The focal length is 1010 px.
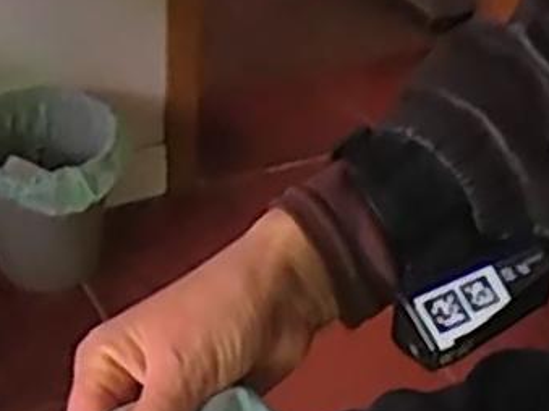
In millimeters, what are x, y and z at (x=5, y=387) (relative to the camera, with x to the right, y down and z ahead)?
(-340, 230, 1233)

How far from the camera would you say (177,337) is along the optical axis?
0.389 meters

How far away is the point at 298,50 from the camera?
1.844 m

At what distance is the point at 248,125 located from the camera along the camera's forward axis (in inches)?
69.18

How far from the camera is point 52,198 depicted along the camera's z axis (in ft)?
4.174

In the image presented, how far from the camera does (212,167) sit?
168.7 centimetres

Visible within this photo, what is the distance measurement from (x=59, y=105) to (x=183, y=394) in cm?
112.6

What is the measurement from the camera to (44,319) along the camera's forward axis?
4.359ft

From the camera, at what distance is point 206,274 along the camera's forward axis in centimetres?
41.3

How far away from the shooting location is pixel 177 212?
5.128 feet

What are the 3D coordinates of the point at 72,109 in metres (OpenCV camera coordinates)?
(-0.298, -0.142, 1.465)

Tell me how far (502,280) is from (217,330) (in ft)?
0.397

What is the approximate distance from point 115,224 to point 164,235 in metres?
0.079

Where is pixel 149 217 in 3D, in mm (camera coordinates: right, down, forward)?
(-194, 19, 1554)

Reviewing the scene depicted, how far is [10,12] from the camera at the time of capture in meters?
1.601
